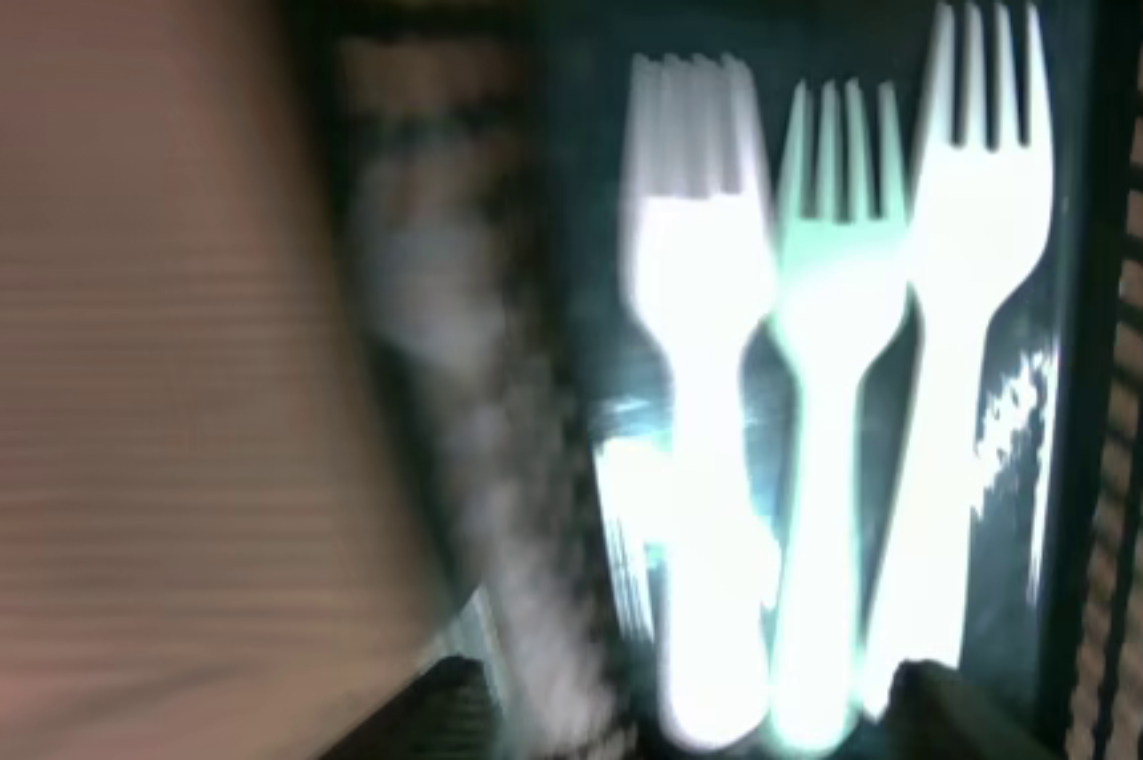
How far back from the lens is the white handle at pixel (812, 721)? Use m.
0.221 meters

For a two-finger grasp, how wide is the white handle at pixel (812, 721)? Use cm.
1.7 centimeters

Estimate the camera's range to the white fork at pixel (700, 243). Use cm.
16.8 centimeters

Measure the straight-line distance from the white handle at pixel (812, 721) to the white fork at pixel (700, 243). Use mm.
129 millimeters

